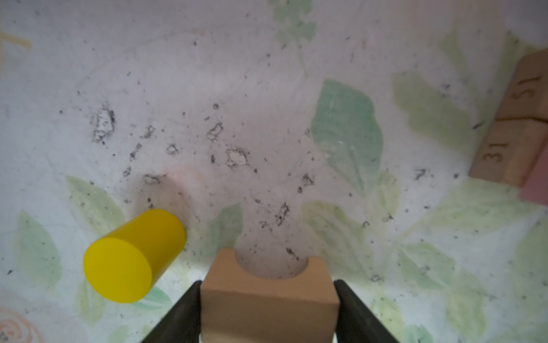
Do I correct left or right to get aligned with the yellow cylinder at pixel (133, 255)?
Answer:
That's left.
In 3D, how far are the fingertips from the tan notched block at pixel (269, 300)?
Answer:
The gap is 1.7 centimeters.
